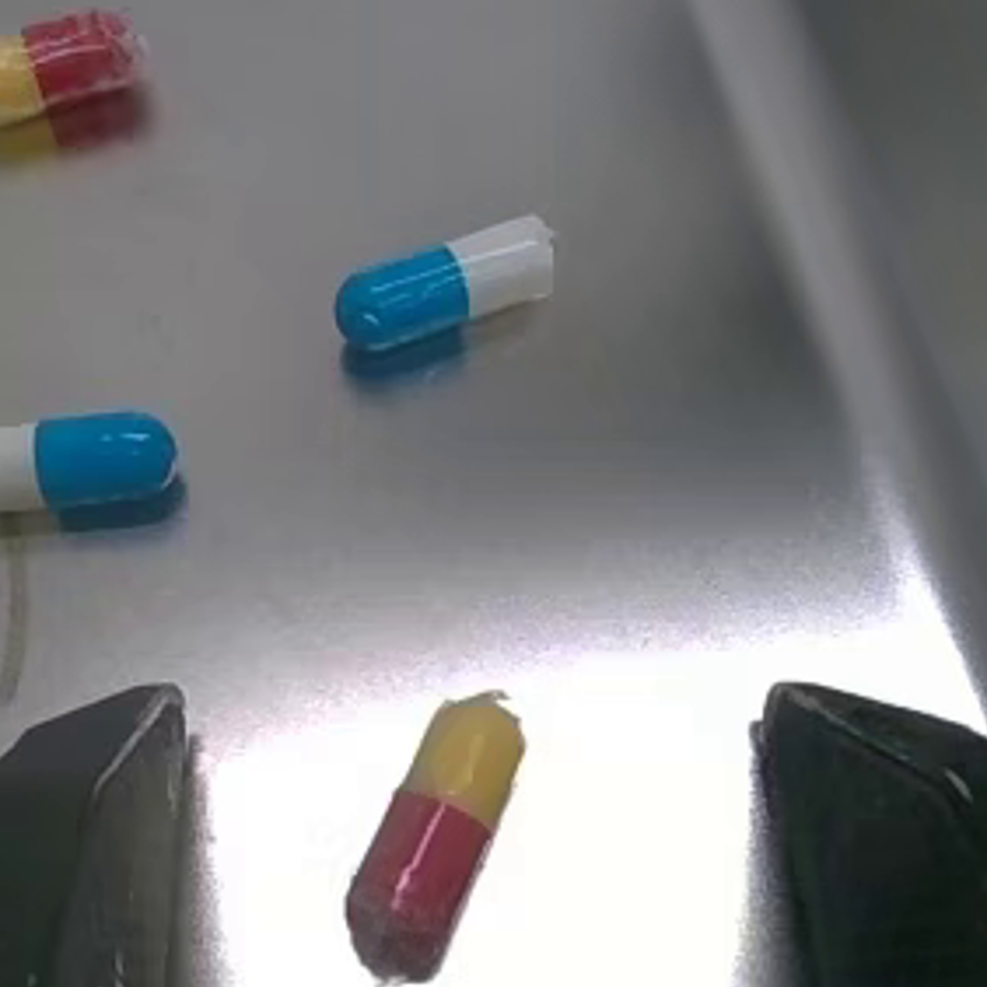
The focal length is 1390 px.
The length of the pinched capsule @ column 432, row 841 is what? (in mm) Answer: Best guess, 22 millimetres.
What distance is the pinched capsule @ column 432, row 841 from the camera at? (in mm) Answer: Around 98 millimetres.
